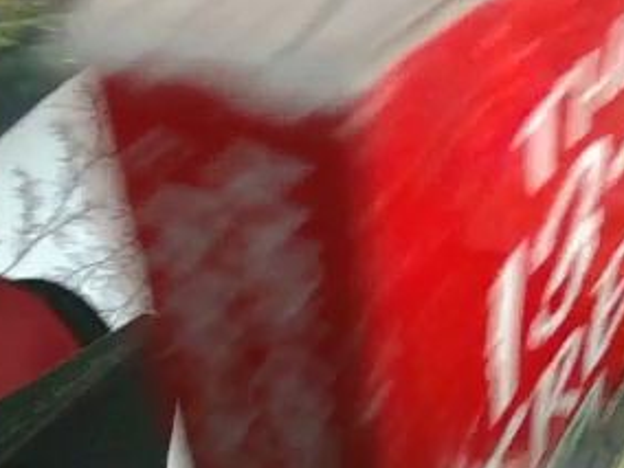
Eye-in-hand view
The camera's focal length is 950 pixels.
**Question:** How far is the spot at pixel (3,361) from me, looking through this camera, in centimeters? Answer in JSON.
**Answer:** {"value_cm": 26.8}

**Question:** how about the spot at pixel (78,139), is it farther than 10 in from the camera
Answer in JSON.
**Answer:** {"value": true}

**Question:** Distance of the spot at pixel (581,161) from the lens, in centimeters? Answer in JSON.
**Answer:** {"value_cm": 8.5}

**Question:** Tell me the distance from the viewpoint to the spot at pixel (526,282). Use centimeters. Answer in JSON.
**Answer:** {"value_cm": 8.5}

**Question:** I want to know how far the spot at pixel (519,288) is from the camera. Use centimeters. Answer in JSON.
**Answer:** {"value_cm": 8.5}

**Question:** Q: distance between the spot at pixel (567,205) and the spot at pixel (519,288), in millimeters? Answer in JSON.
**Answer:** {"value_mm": 9}

